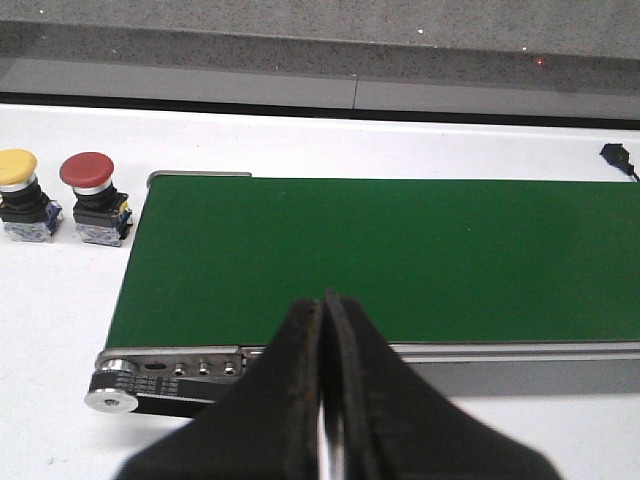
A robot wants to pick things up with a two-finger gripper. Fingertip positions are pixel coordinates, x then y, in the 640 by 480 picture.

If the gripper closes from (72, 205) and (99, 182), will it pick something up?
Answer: No

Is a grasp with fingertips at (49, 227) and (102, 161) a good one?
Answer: Yes

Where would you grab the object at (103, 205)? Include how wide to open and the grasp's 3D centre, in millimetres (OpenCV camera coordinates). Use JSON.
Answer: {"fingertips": [[55, 206], [134, 185]], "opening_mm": 61, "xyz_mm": [-182, -18, 400]}

